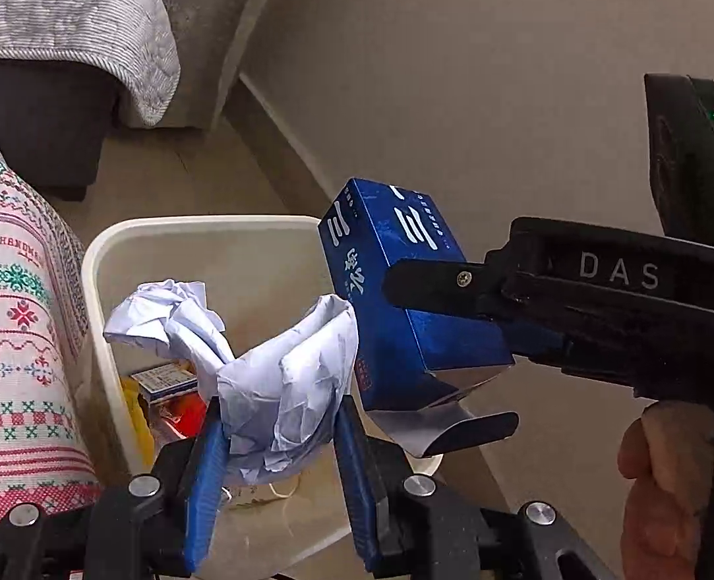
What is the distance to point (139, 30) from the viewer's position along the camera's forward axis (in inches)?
10.80

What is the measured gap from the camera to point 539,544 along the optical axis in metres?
0.058

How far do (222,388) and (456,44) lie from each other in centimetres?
55.9

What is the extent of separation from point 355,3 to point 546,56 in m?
0.328

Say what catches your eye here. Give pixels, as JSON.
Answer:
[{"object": "bin", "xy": [99, 296]}]

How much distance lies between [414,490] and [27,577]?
0.074m

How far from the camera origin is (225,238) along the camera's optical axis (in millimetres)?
281

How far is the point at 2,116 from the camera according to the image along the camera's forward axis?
28.1cm

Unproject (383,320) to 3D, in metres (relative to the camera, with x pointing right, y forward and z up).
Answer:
(0.010, 0.154, -0.012)

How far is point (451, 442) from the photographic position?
145 mm

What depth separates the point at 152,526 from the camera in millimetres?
60

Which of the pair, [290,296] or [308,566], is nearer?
[290,296]

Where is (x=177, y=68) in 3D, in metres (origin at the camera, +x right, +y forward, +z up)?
(-0.198, 0.393, 0.267)

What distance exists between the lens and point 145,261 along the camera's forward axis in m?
0.247

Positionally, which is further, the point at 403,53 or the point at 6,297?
the point at 403,53

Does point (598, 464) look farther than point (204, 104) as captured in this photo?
No

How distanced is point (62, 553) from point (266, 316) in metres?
0.339

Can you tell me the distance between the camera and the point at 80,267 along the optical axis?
302 mm
